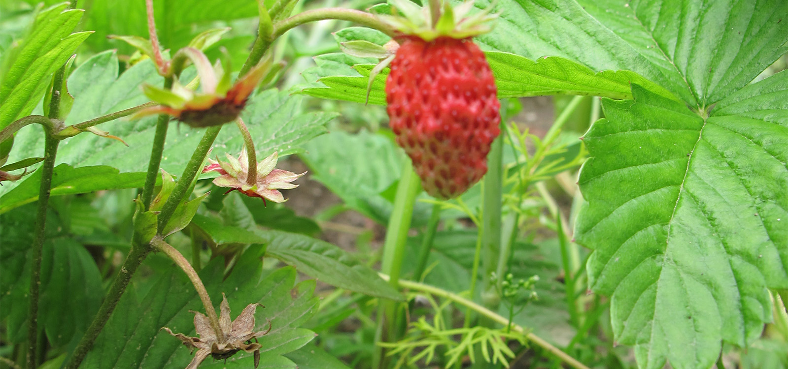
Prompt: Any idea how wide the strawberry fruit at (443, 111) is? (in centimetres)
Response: 1.2 cm

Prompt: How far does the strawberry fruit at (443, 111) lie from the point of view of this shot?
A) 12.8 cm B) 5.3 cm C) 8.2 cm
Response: C

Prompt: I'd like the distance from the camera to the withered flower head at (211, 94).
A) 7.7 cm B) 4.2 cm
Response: A

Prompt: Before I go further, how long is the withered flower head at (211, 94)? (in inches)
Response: 0.6 in

